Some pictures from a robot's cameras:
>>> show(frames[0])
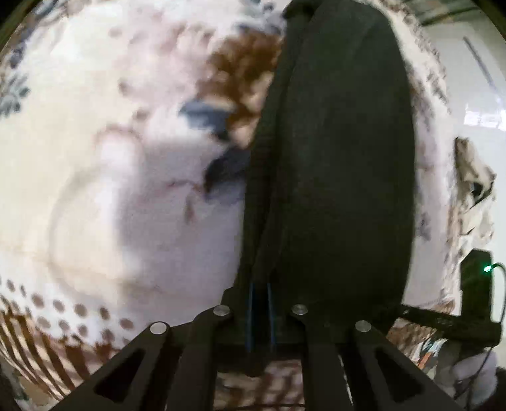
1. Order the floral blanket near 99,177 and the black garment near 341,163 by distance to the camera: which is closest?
The floral blanket.
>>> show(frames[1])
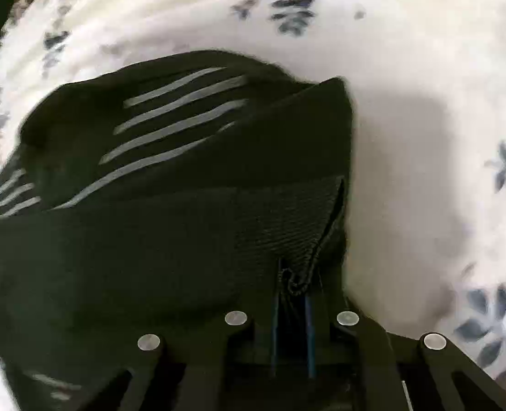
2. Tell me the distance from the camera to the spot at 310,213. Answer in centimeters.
Approximately 12 cm.
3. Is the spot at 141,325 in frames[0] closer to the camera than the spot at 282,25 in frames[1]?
Yep.
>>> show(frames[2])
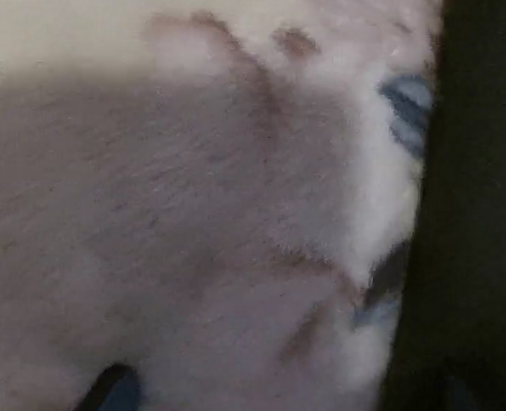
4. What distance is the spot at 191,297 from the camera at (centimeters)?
Approximately 10 cm.
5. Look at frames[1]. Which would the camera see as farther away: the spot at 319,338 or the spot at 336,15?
The spot at 336,15.
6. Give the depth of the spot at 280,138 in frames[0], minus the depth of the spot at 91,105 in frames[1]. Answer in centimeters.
-9 cm.
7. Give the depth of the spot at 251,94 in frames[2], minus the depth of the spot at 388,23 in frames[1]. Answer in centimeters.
-7 cm.
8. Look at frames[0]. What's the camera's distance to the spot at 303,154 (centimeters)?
Approximately 15 cm.
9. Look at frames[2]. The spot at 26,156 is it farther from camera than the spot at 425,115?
Nope.
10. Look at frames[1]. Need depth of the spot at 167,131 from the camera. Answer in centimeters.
Approximately 20 cm.
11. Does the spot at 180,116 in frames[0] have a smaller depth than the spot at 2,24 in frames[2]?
Nope.
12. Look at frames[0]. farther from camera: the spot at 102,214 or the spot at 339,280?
The spot at 339,280.
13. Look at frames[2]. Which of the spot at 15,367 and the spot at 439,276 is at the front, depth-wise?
The spot at 15,367.
